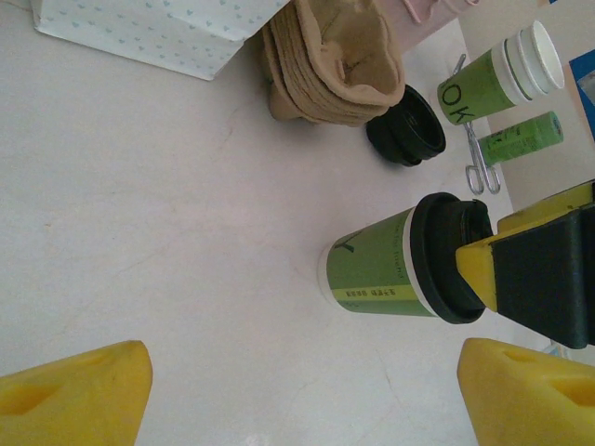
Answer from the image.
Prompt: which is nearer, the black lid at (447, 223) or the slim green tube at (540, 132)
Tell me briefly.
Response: The black lid.

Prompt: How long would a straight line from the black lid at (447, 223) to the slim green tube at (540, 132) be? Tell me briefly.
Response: About 16.8 inches, straight-line.

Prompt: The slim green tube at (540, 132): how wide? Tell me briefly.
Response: Around 1.9 inches, I'd say.

